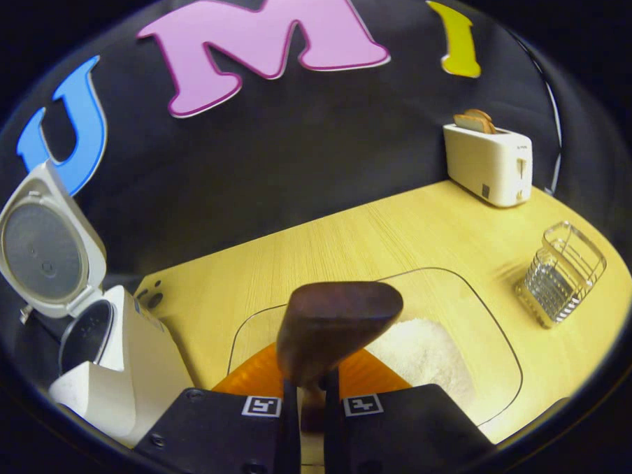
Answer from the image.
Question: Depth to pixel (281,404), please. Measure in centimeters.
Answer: Maybe 6.1 centimeters.

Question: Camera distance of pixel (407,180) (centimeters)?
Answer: Roughly 48.4 centimeters from the viewpoint.

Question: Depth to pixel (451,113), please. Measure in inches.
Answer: About 14.6 inches from the camera.

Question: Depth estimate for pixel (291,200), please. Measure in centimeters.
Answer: About 45.6 centimeters from the camera.

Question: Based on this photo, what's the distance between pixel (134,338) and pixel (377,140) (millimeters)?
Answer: Straight line: 535 millimeters.

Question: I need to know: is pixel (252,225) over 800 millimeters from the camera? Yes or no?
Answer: no

